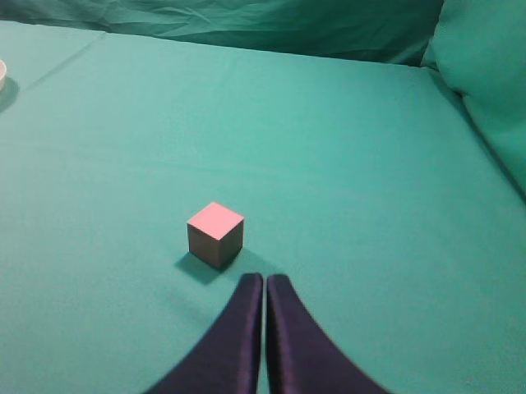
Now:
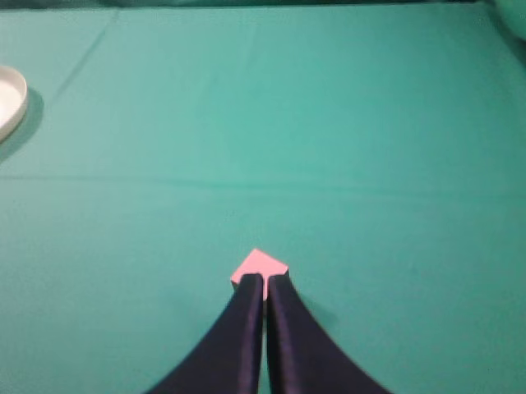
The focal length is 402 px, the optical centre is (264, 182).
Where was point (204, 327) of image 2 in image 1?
[133, 305]
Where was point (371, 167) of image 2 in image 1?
[311, 182]
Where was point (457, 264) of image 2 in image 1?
[390, 256]
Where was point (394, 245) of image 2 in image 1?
[332, 240]
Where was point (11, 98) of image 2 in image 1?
out of view
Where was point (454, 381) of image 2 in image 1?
[393, 356]
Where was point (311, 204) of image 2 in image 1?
[255, 206]
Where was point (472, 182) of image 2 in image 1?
[400, 196]
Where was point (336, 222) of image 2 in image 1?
[278, 221]
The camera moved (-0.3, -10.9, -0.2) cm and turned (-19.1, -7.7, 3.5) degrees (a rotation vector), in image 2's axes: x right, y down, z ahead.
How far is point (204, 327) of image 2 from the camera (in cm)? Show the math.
Match in image 1: (133, 305)
Lens distortion: small
With the camera's turn undone = (133, 305) rotated by (19.1, 7.7, -3.5) degrees = (199, 171)
Parallax in y = 171 − 327 = -156 px
Pixels from centre = 171 − 182 = -11 px
Depth = (focal length × move down − pixels from centre × move ahead) ÷ parallax = (402 × (-10.9) − (-11) × (-0.2)) ÷ (-156) = (-4381.8 − 2.2) ÷ (-156) = -4384 ÷ (-156) = 28.1 cm
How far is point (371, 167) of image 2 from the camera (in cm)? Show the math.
Match in image 1: (311, 182)
Lens distortion: small
With the camera's turn undone = (311, 182) rotated by (19.1, 7.7, -3.5) degrees = (368, 36)
Parallax in y = 36 − 167 = -131 px
Pixels from centre = 36 − 182 = -146 px
Depth = (focal length × move down − pixels from centre × move ahead) ÷ parallax = (402 × (-10.9) − (-146) × (-0.2)) ÷ (-131) = (-4381.8 − 29.2) ÷ (-131) = -4411 ÷ (-131) = 33.7 cm
